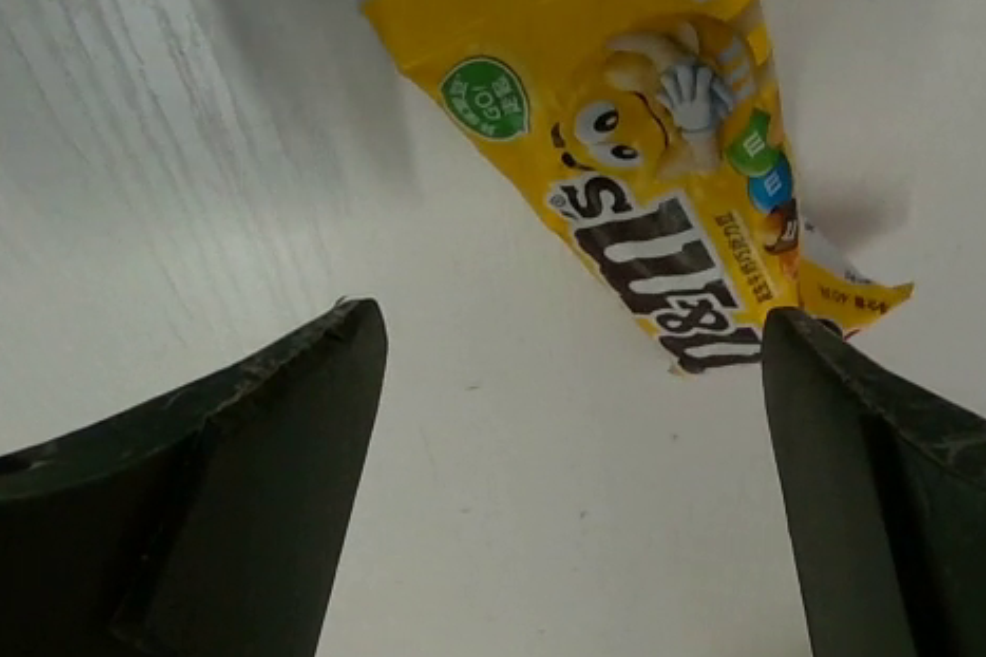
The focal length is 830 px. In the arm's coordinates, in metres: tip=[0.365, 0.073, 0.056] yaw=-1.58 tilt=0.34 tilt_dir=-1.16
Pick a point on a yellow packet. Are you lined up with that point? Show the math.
Yellow packet: pixel (594, 43)
Where the gripper would land: (519, 188)
Offset right in the picture ≈ 0.011 m
Offset up in the picture ≈ 0.043 m
Picture right, in the arm's axes = (cos(yaw), sin(yaw)) = (cos(-1.58), sin(-1.58)) = (-0.009, -1.000)
Picture up, in the arm's axes = (-sin(yaw), cos(yaw)) = (1.000, -0.009)
Move = offset right × picture right + offset up × picture up = 0.011 × (-0.009, -1.000) + 0.043 × (1.000, -0.009) = (0.043, -0.011) m
Target = tip + move = (0.365, 0.073) + (0.043, -0.011) = (0.408, 0.062) m
Length of the move = √(0.043² + (-0.011)²) = 0.044 m
Lined up (within 0.02 m)? 0.044 ≥ 0.02, so no
